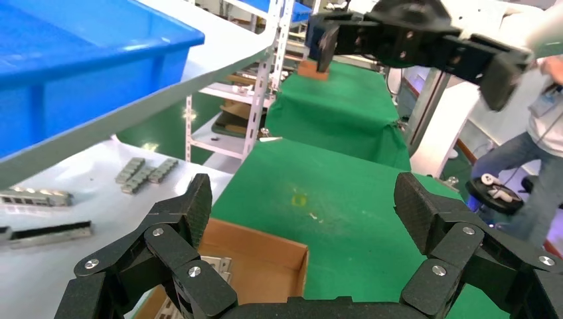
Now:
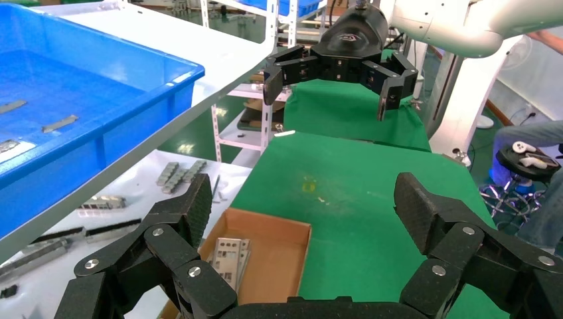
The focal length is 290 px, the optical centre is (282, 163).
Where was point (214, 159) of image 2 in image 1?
[185, 160]
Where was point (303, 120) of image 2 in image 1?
[288, 128]
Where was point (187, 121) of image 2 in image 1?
[171, 101]
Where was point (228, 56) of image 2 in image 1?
[222, 40]
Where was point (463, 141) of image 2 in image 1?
[436, 168]
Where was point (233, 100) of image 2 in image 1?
[208, 101]
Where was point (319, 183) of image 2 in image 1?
[310, 197]
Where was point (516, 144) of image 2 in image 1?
[484, 176]
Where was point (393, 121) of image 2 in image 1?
[377, 140]
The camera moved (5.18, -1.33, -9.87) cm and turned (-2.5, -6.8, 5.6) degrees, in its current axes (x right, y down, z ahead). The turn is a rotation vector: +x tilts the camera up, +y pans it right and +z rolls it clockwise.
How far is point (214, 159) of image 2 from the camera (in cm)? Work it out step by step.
Same point in image 1: (185, 160)
Lens distortion: small
Without the rotation = (185, 160) rotated by (2.5, 6.8, -5.6) degrees = (221, 155)
Shift in x = 221 - 214 = 7 px, too small to triangulate
Estimated depth ~ 204.1 cm
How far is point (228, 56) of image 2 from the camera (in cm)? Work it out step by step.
Same point in image 1: (222, 40)
Lens distortion: small
Without the rotation = (222, 40) rotated by (2.5, 6.8, -5.6) degrees = (244, 32)
Shift in y = 32 - 56 = -24 px
Pixels from centre = 32 - 163 = -131 px
Depth = (focal length * move down - pixels from centre * move ahead) / shift = (290 * (-1.33) - (-131) * (-9.87)) / (-24) = (-385.7 - 1292.97) / (-24) = -1678.67 / (-24) = 69.9 cm
